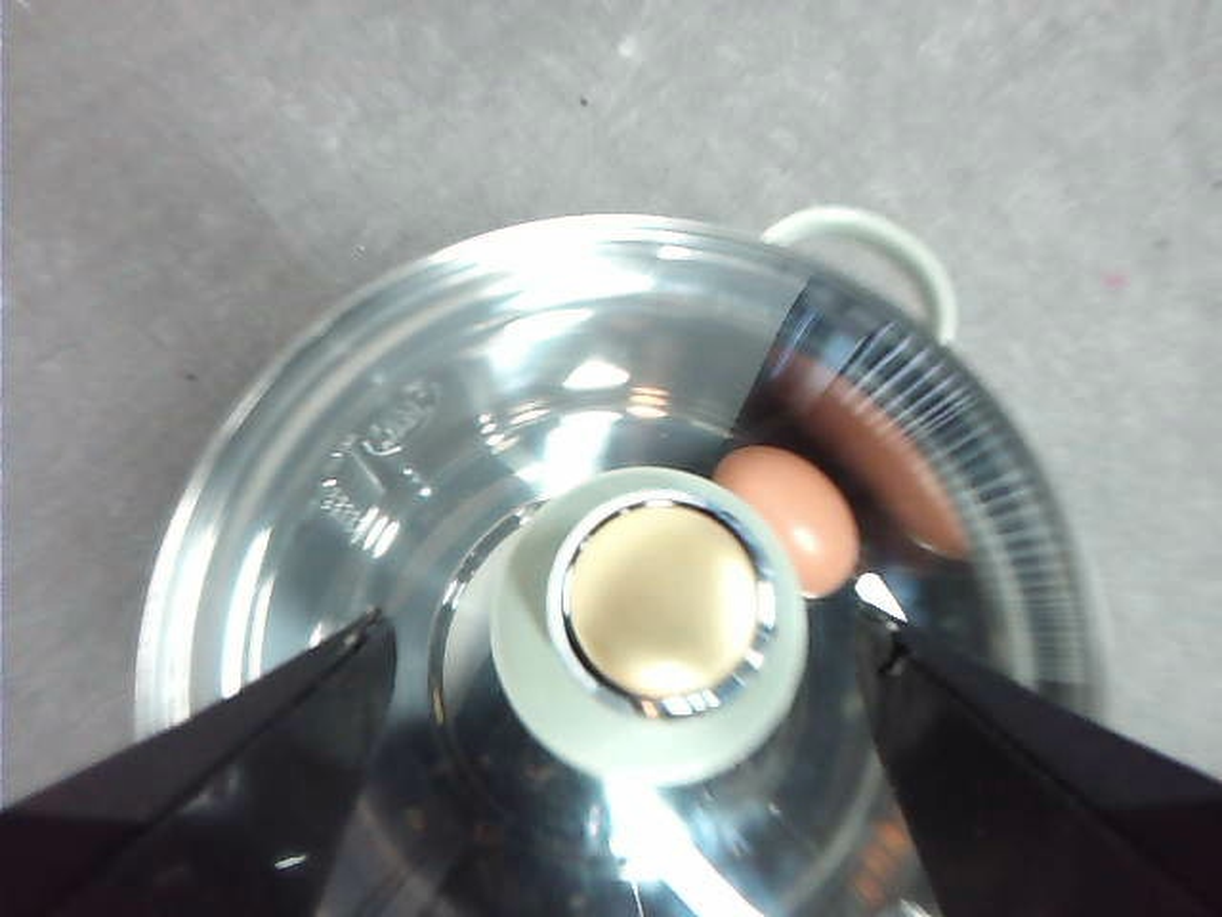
> From this vantage point, how far off is the knob at 659,619?
Approx. 17.3 centimetres
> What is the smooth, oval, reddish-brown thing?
It looks like an egg.
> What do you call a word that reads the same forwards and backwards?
A palindrome
> What width must the gripper clear to close on the knob at 659,619?
Approx. 3.9 centimetres
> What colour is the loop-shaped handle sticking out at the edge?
Pale green
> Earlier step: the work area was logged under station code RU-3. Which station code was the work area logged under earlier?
RU-3
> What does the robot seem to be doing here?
The gripper seems to be reaching for the knob on a shiny metal lid.
